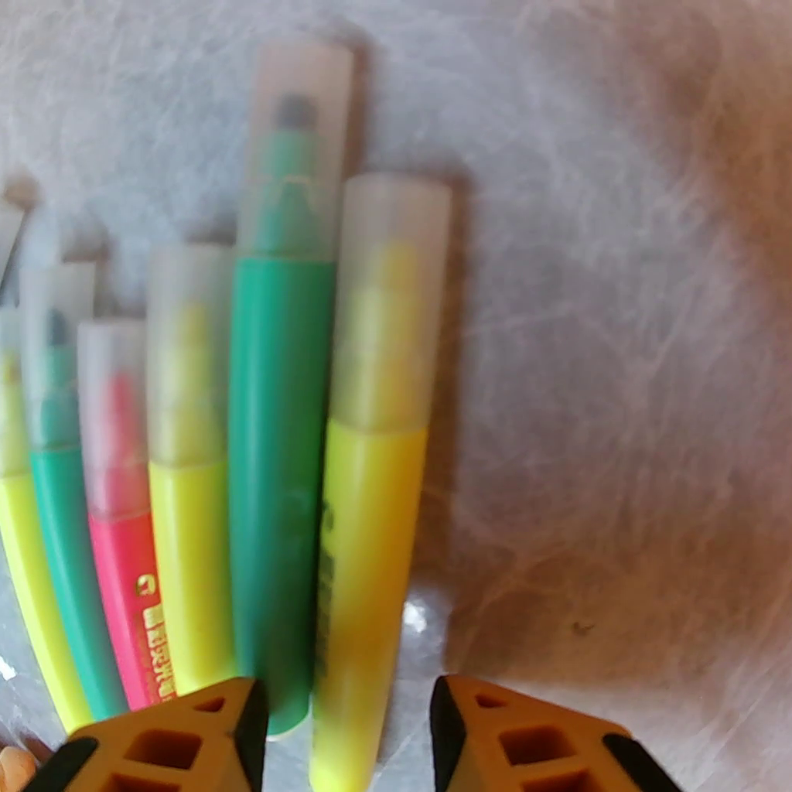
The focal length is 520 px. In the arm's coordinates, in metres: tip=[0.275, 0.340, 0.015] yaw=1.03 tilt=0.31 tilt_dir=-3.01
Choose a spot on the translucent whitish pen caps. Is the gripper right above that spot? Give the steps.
Translucent whitish pen caps: at (397, 302)
Spot straight below the gripper: (346, 683)
Error right in the image ≈ 0.007 m
Error up in the image ≈ 0.068 m
Image right, in the arm's axes = (cos(yaw), sin(yaw)) = (cos(1.03), sin(1.03)) = (0.515, 0.857)
Image up, in the arm's axes = (-sin(yaw), cos(yaw)) = (-0.857, 0.515)
Move = error right * image right + error up * image up = 0.007 * (0.515, 0.857) + 0.068 * (-0.857, 0.515) = (-0.055, 0.041) m
Target = tip + move = (0.275, 0.340) + (-0.055, 0.041) = (0.220, 0.381) m
Distance to move = sqrt((-0.055)^2 + 0.041^2) = 0.069 m
Lined up (within 0.02 m)? 0.069 >= 0.02, so no
